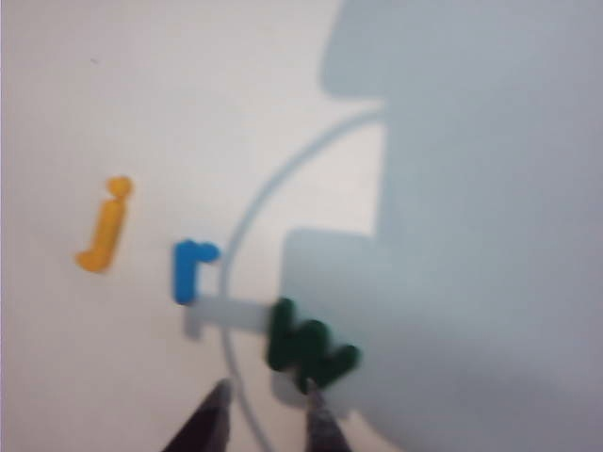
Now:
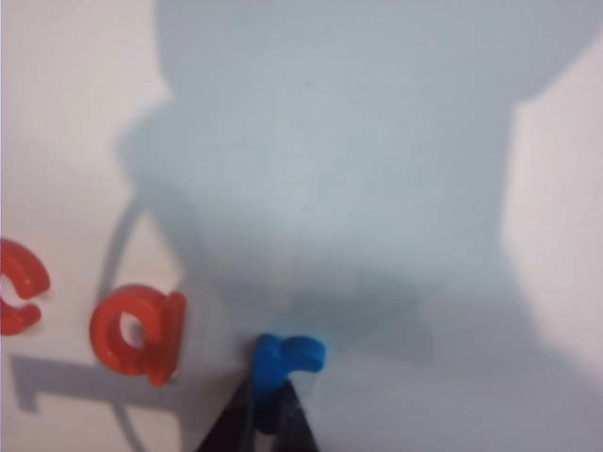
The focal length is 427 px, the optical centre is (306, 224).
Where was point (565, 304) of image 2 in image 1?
out of view
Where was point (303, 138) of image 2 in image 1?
out of view
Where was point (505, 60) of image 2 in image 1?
out of view
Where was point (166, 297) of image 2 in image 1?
out of view
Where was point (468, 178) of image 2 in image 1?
out of view
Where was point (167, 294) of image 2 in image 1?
out of view
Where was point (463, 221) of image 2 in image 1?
out of view
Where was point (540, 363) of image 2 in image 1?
out of view
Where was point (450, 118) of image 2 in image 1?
out of view
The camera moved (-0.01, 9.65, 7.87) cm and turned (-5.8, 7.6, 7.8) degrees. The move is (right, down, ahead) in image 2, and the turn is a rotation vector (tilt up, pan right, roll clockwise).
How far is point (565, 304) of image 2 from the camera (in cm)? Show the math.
Same point in image 1: out of view, so can't triangulate
Depth by eye ≈ 8.4 cm
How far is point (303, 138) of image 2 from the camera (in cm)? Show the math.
Same point in image 1: out of view, so can't triangulate
Depth by eye ≈ 8.4 cm
